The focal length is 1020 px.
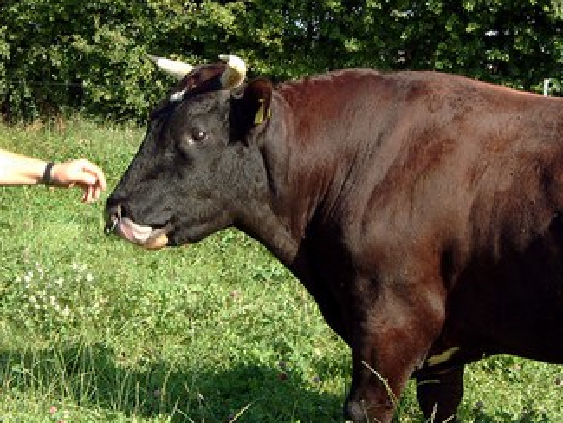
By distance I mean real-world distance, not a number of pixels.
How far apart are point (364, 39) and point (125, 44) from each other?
3.59 m

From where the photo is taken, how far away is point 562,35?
45.4 feet

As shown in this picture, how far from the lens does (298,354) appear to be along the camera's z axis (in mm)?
5531

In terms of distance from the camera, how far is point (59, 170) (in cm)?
367

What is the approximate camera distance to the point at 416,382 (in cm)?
485

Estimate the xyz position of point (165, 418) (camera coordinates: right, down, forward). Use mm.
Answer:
(-526, 941, 4621)

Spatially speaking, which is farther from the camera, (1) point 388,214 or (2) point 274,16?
(2) point 274,16

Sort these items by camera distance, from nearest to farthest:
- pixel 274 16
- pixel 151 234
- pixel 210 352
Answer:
pixel 151 234 → pixel 210 352 → pixel 274 16

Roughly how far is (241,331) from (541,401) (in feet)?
6.19

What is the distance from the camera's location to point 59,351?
5591 mm

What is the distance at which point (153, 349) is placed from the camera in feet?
19.4

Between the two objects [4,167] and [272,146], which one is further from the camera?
[272,146]

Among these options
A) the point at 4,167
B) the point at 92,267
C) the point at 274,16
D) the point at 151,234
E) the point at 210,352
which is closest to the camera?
the point at 4,167

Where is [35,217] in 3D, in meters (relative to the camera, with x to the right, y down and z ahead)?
(-2.29, 0.06, 9.65)

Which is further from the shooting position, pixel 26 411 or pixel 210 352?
pixel 210 352

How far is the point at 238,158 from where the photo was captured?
4461mm

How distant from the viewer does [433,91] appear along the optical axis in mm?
4373

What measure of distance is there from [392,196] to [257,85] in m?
0.73

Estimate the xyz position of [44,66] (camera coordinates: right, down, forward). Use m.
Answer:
(-3.73, -2.26, 16.45)

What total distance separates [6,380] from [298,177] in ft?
5.93

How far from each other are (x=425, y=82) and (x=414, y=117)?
0.60 feet

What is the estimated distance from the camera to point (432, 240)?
411 centimetres

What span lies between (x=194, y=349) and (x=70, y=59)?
11.1 meters
